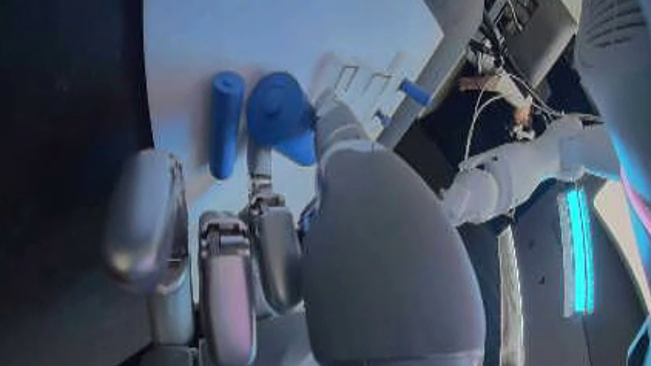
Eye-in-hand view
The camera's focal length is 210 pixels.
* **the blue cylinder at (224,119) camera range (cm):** 8
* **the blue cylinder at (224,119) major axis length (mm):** 47
